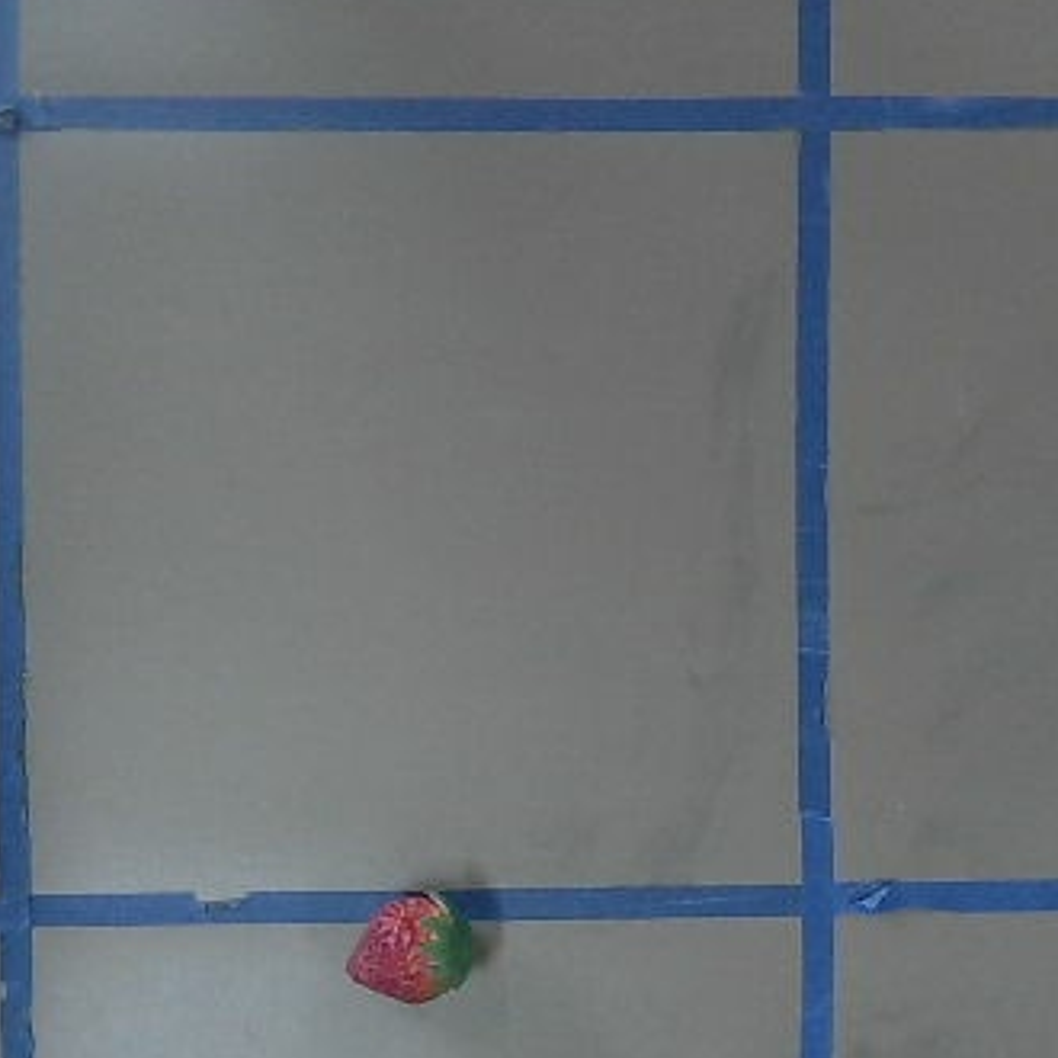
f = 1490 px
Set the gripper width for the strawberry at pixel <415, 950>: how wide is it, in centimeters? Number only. 3.1
